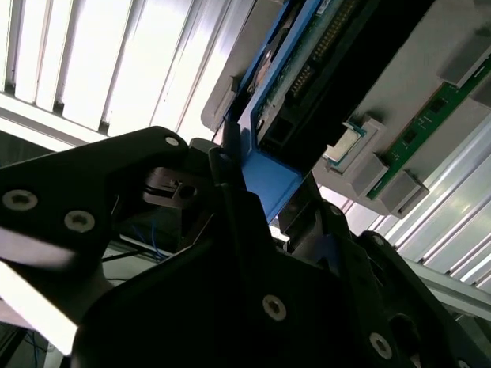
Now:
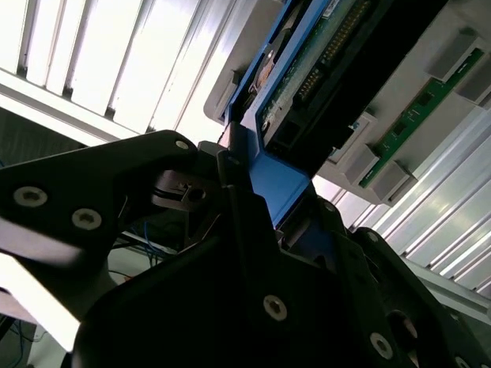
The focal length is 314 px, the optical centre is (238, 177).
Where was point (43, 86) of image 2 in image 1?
[33, 103]
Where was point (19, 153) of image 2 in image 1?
hidden
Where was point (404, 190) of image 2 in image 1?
[415, 201]
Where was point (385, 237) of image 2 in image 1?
[398, 245]
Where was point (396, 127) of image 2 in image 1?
[406, 134]
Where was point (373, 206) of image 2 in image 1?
[382, 217]
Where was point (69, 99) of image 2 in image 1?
[60, 115]
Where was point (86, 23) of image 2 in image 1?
[74, 35]
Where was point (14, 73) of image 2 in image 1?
[2, 91]
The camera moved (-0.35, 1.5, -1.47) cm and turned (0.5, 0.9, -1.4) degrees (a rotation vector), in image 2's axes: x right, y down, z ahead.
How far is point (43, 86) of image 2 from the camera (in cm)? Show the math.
Match in image 1: (33, 103)
Lens distortion: small
Without the rotation = (33, 103) rotated by (-0.5, -0.9, 1.4) degrees = (28, 100)
Shift in x = 28 - 43 = -15 px
Pixels from centre = 28 - 238 = -210 px
Depth = (focal length × move right - pixels from centre × move ahead) / shift = (314 × (-0.35) - (-210) × (-1.47)) / (-15) = (-109.9 - 308.7) / (-15) = -418.6 / (-15) = 27.9 cm
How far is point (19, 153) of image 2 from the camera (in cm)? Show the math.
Match in image 1: hidden, so can't triangulate
Depth by eye ≈ 124.4 cm
